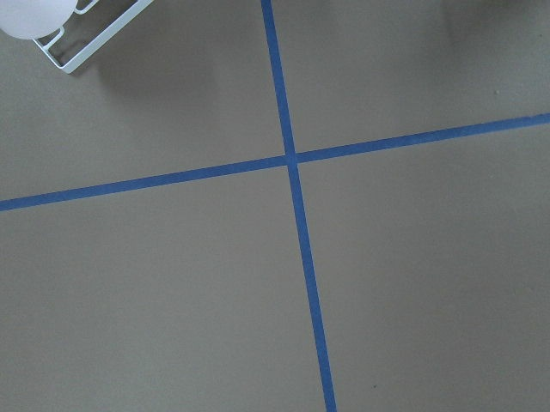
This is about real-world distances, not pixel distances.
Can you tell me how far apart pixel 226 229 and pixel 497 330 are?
278 mm

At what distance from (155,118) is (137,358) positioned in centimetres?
23.5

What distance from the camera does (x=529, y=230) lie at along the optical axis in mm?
382

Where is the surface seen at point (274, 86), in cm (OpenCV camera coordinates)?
(-0.1, -11.9, 39.0)

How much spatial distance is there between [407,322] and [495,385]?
0.104m

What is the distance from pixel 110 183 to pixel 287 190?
17.3cm

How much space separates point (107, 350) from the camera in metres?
0.389

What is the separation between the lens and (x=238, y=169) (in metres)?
0.389

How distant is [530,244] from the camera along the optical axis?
1.254ft

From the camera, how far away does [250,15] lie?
0.391m

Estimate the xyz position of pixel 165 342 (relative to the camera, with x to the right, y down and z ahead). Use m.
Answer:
(-0.107, 0.130, 0.388)

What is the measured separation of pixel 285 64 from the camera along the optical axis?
0.390m

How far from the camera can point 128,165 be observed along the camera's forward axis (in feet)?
1.283

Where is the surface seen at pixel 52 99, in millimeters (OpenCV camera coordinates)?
(-219, -107, 393)

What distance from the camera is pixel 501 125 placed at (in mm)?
385

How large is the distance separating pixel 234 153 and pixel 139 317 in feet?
0.605

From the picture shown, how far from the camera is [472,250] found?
0.384m

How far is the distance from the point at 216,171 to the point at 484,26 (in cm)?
29.5
